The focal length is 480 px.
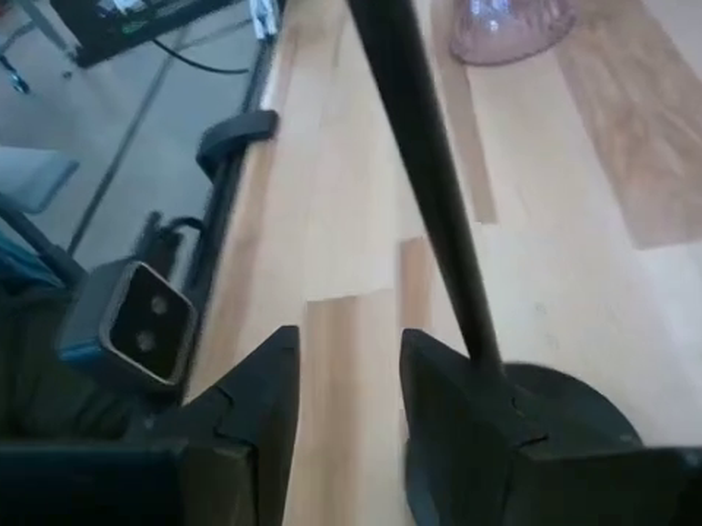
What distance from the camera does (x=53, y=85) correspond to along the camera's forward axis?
3454mm

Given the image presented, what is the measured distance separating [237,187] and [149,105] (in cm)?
271.6

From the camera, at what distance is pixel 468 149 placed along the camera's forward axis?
24.0cm

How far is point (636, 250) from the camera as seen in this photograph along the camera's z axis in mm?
179

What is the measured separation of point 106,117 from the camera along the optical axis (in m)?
2.768

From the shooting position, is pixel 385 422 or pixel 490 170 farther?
pixel 490 170

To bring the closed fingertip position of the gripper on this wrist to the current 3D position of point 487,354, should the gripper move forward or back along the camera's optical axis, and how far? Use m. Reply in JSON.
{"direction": "back", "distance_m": 0.025}

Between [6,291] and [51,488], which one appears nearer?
[51,488]

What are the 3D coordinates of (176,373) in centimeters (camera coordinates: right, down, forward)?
(-7.6, 4.8, 20.1)

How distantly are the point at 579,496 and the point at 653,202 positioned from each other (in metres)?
0.173

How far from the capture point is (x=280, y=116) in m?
0.323

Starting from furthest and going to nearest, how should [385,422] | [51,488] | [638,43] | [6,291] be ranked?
1. [6,291]
2. [638,43]
3. [385,422]
4. [51,488]

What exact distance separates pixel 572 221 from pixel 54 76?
172.64 inches

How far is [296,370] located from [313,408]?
0.104 metres

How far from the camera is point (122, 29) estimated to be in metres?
0.528

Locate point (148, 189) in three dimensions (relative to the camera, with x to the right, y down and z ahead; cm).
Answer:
(-91.3, -33.3, 207.2)

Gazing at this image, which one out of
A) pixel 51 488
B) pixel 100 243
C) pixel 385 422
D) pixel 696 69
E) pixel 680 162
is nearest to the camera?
pixel 51 488

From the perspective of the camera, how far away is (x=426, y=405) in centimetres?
8.9

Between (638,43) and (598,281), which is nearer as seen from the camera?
(598,281)

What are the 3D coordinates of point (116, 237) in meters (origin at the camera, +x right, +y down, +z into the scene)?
(-0.991, -0.108, 1.927)

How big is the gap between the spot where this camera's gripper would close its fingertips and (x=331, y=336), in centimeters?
9.2

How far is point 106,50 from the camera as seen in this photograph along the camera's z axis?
1.766 feet

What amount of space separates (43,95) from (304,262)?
4122 mm

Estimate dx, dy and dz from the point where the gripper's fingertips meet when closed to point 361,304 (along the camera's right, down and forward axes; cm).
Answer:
(0.4, -0.1, 9.5)

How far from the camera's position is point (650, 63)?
23.3 cm

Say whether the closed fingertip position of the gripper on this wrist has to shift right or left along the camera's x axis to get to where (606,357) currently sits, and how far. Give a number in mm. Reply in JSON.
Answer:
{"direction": "right", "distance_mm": 81}

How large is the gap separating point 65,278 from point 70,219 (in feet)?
5.120
